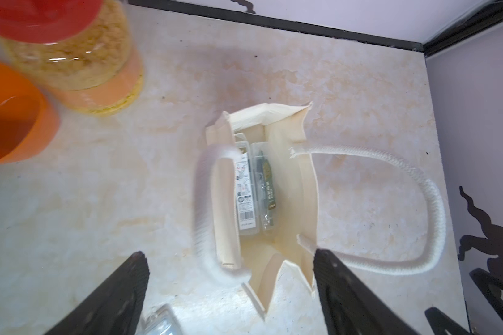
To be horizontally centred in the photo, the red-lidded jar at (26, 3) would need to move right.
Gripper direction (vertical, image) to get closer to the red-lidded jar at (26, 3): up.
